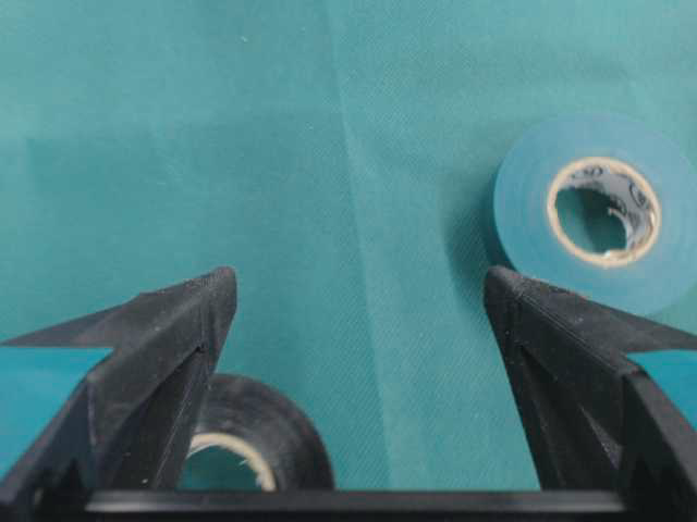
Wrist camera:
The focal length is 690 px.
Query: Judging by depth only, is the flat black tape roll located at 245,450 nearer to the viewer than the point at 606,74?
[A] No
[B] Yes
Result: B
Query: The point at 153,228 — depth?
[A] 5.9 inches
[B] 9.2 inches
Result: B
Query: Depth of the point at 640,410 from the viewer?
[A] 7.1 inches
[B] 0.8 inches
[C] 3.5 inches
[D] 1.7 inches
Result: C
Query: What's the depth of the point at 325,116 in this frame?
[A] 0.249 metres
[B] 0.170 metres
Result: A
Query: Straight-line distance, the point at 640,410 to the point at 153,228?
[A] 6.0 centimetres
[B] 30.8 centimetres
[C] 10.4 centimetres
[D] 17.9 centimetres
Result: D
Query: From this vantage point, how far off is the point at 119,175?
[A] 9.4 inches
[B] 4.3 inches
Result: A
